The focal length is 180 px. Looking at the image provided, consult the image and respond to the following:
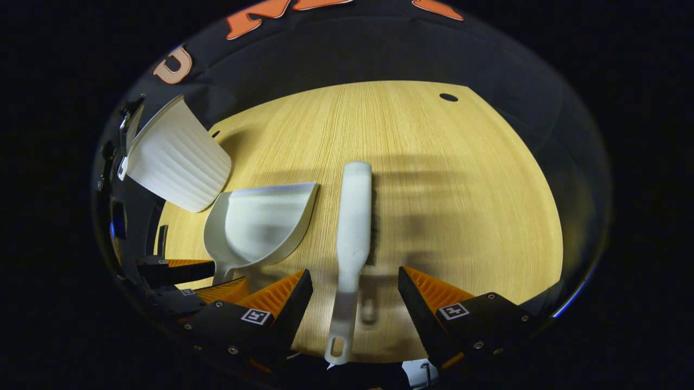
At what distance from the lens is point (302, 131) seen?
35.2 centimetres

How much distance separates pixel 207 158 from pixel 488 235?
49.1 cm

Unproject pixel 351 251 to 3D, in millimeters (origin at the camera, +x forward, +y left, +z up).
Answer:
(155, -3, -55)

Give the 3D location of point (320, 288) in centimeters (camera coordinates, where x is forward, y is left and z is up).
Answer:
(18.0, 3.3, -12.1)

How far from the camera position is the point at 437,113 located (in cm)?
31.6

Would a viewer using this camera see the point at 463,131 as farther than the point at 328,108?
No

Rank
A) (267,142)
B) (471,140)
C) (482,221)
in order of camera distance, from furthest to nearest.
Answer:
1. (267,142)
2. (471,140)
3. (482,221)

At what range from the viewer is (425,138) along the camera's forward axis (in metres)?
0.275

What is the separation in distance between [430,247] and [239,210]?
1.003 feet

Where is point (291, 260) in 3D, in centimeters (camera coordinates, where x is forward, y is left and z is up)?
(20.5, 7.4, -9.1)

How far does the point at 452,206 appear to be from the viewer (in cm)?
20.3

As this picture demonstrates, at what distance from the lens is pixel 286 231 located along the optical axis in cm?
23.0

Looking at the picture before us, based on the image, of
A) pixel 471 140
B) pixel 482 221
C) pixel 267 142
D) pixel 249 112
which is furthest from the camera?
pixel 249 112

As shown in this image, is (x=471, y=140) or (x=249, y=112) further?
(x=249, y=112)

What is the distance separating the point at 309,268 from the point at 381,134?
0.915 feet

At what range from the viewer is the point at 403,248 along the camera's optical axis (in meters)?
0.189

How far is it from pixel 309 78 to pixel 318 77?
3.2 cm

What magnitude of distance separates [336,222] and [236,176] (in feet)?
0.866

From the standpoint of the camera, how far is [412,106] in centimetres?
34.3

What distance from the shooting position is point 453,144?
25.9cm

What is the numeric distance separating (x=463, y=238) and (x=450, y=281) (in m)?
0.063

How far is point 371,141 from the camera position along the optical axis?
11.54 inches

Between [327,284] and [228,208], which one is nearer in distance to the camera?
[327,284]
